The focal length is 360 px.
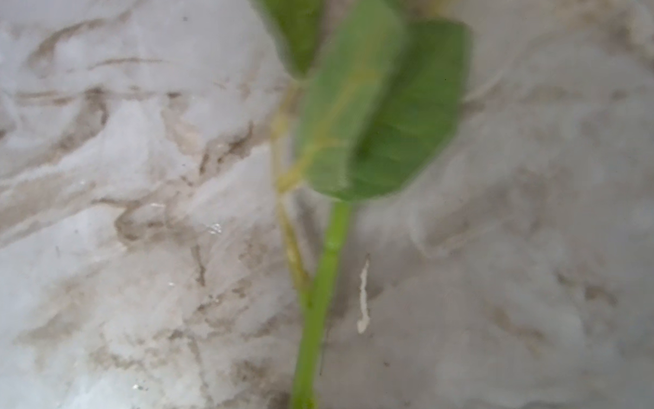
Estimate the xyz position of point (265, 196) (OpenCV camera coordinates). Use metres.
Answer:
(-0.017, -0.002, 0.100)

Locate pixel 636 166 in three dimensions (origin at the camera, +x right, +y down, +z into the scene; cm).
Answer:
(8.0, -0.9, 10.6)

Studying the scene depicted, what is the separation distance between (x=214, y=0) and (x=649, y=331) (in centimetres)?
14.3

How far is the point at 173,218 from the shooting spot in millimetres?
98

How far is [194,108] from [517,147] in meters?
0.089

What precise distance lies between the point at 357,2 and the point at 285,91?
0.030 metres

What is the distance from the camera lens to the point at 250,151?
101 millimetres

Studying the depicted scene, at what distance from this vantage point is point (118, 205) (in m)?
0.098

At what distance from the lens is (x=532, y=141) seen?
0.106 m

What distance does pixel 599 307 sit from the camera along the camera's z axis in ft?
0.334

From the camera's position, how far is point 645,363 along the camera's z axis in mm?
101

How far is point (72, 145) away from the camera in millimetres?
99

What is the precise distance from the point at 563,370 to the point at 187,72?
126mm

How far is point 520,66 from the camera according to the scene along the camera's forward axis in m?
0.108

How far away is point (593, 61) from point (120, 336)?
0.146m

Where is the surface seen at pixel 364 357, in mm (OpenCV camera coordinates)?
(10, 38, 97)

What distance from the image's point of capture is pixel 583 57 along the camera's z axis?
109mm
